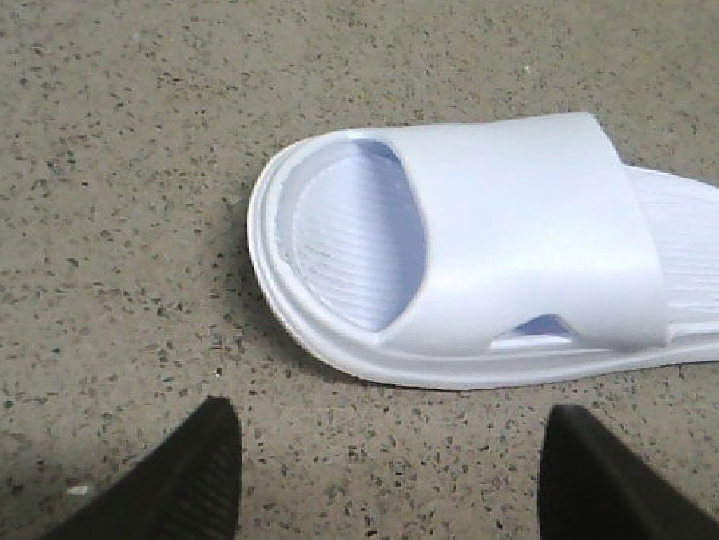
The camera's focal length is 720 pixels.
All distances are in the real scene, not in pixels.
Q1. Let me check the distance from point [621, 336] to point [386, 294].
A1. 78 mm

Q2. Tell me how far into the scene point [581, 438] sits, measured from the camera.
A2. 99 mm

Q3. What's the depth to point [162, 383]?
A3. 209 mm

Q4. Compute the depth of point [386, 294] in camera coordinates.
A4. 216 mm

